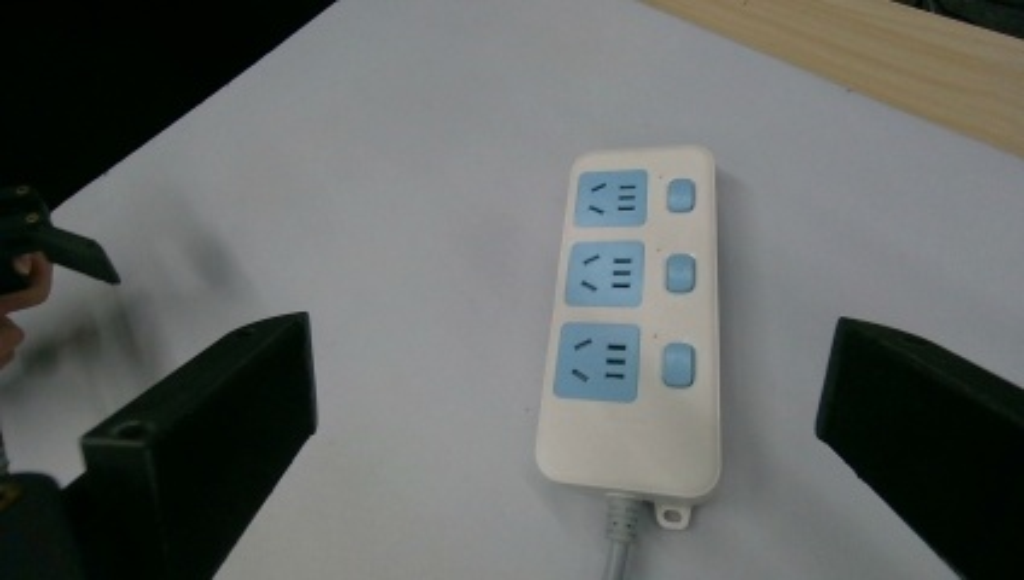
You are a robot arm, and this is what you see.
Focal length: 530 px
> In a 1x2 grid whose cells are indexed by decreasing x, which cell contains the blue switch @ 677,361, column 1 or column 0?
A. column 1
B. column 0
B
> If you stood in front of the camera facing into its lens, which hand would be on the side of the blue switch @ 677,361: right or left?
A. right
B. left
B
